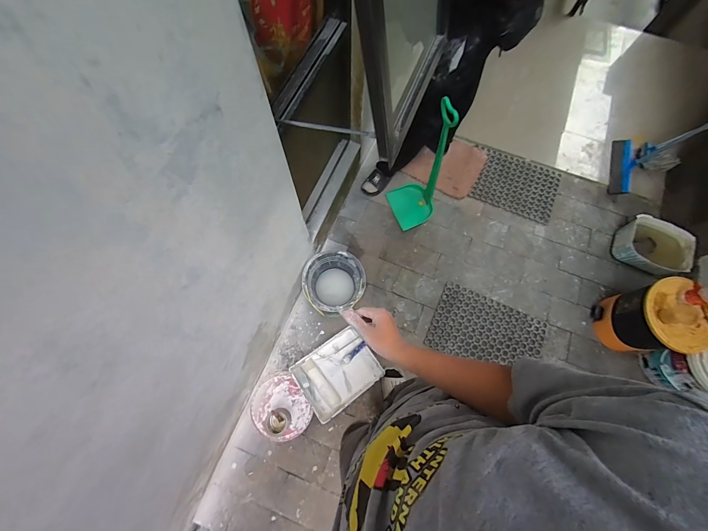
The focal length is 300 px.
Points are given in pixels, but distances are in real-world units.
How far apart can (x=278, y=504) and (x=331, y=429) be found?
0.35 meters

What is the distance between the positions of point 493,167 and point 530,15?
2.830ft

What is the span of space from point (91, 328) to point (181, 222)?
208 millimetres

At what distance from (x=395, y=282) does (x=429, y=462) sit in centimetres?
131.2

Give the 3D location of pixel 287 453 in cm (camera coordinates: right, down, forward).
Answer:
(-28.9, 81.1, 131.4)

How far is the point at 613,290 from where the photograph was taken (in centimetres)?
153.9

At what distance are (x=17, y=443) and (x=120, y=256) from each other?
274 millimetres

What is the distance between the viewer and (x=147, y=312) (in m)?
0.54

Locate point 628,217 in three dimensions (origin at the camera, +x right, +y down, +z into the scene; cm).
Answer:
(146.4, -25.6, 162.2)

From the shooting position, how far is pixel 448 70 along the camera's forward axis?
114.6 cm

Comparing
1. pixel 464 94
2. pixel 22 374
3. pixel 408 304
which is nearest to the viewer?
pixel 22 374

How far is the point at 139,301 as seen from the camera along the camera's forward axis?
511 millimetres

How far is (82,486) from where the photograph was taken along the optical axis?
1.808 ft

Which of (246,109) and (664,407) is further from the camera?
(246,109)

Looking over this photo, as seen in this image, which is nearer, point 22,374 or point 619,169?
point 22,374

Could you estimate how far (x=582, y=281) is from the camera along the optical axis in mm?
1572

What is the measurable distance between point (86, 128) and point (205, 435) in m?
1.04

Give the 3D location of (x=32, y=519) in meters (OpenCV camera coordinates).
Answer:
(-0.498, 0.393, 0.472)

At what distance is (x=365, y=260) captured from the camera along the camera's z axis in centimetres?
158.5

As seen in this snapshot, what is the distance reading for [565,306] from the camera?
1536 millimetres

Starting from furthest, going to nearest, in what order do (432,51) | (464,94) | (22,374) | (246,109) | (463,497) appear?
1. (464,94)
2. (432,51)
3. (246,109)
4. (22,374)
5. (463,497)

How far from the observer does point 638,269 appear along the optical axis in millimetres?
1500

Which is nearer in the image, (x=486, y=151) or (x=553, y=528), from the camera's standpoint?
(x=553, y=528)
